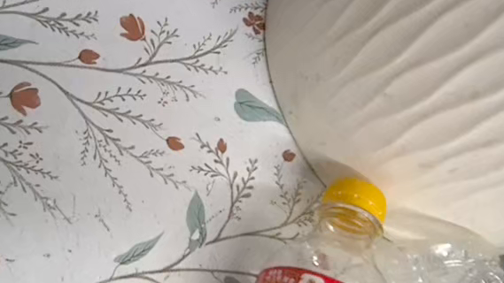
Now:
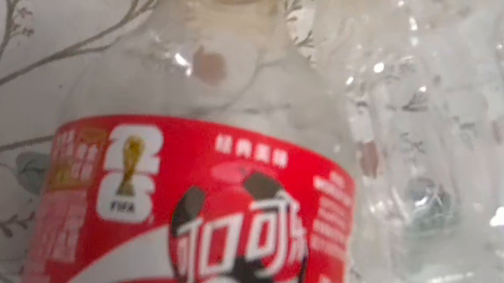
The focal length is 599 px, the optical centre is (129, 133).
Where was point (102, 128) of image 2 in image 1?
[296, 272]
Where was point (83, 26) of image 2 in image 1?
[263, 222]
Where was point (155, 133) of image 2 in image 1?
[321, 280]
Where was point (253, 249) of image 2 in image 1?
out of view
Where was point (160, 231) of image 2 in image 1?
out of view
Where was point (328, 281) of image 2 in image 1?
out of view
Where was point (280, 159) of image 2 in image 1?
out of view
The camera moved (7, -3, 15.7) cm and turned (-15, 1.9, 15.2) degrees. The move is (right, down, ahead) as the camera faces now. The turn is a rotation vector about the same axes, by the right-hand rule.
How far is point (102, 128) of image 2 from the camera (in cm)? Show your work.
Same point in image 1: (296, 272)
Lens distortion: small, but non-square pixels can throw off triangulation
Estimated depth ≈ 10.4 cm
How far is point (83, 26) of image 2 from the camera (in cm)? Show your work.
Same point in image 1: (263, 222)
Lens distortion: small, but non-square pixels can throw off triangulation
Estimated depth ≈ 15.8 cm
